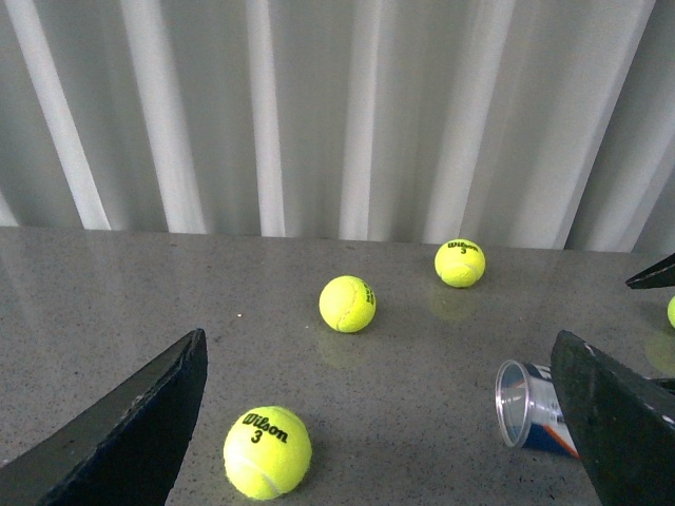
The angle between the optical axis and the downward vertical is 60 deg.
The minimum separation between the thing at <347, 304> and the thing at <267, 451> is 15.5 cm.
